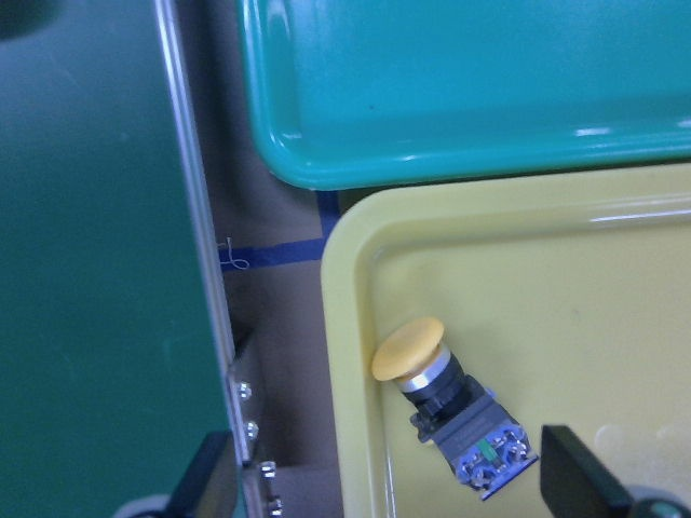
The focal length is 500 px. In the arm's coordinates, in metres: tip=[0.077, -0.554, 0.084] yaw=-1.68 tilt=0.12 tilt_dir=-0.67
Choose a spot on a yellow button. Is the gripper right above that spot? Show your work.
Yellow button: pixel (411, 344)
Going straight down, the gripper lands at: (367, 391)
Error right in the picture ≈ 0.020 m
Error up in the picture ≈ 0.020 m
Picture right, in the arm's axes = (cos(yaw), sin(yaw)) = (cos(-1.68), sin(-1.68)) = (-0.109, -0.994)
Picture up, in the arm's axes = (-sin(yaw), cos(yaw)) = (0.994, -0.109)
Move = error right × picture right + error up × picture up = 0.020 × (-0.109, -0.994) + 0.020 × (0.994, -0.109) = (0.018, -0.022) m
New position = tip + move = (0.077, -0.554) + (0.018, -0.022) = (0.095, -0.576) m
Distance to move = √(0.018² + (-0.022)²) = 0.028 m
Lined up (within 0.02 m)? 0.028 ≥ 0.02, so no
